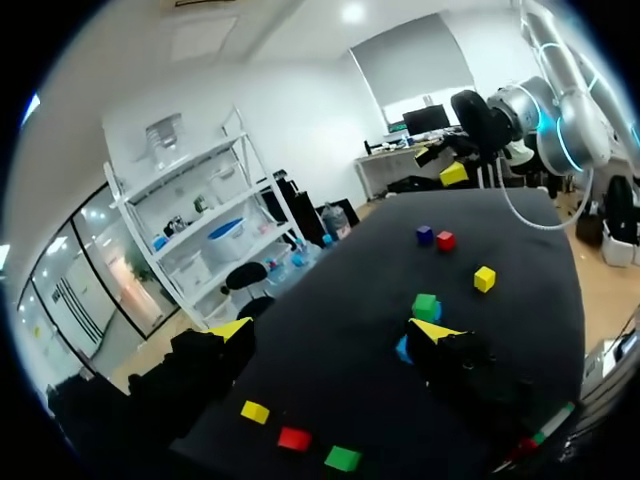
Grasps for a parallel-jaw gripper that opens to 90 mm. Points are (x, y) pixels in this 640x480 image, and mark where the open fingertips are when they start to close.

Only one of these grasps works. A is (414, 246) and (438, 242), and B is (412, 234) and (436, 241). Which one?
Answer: B

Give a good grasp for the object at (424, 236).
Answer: [[414, 239], [436, 235]]

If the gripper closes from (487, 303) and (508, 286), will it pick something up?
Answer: No

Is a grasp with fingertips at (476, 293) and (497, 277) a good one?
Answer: Yes

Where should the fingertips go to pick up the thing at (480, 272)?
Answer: [[472, 277], [498, 285]]

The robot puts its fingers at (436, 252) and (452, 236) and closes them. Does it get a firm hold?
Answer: Yes

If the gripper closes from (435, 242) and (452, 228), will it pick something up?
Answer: No

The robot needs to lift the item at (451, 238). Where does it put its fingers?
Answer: [[435, 240], [459, 244]]

